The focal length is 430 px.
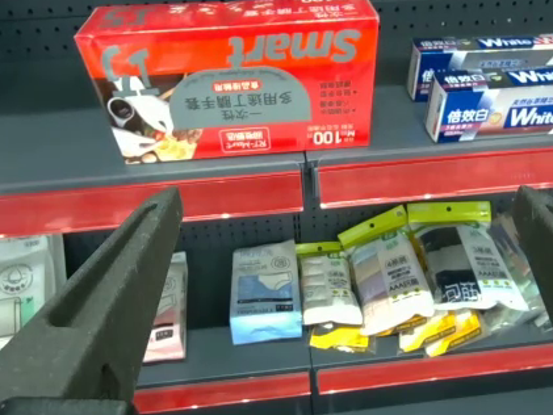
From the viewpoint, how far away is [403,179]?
0.424 m

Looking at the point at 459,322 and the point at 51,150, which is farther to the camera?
the point at 459,322

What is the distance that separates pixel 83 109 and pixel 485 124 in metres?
0.446

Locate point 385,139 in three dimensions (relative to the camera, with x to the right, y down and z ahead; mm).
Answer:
(114, -70, 436)

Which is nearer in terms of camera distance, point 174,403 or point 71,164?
point 71,164

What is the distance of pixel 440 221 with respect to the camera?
2.747ft

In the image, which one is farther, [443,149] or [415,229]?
[415,229]

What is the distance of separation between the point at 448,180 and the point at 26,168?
1.382 ft

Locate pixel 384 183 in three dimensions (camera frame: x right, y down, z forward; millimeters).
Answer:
(110, -24, 423)

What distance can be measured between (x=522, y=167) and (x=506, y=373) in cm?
58.6

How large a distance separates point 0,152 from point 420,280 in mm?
652

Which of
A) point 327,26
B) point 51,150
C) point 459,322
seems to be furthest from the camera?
point 459,322

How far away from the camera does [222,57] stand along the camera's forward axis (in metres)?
0.360

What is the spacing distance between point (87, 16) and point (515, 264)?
82.9 centimetres

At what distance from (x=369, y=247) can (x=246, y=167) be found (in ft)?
1.536

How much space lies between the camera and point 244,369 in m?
0.723

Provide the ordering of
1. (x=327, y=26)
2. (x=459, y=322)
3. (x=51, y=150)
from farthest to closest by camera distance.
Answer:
(x=459, y=322) > (x=51, y=150) > (x=327, y=26)

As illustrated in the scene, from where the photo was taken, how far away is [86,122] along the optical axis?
492 mm

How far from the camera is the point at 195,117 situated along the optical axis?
396 millimetres

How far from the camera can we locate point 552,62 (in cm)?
44.2

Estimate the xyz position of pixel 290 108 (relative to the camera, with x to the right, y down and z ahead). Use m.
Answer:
(0.015, -0.092, 0.397)

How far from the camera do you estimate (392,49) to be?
589 millimetres

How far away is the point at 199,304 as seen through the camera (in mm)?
820
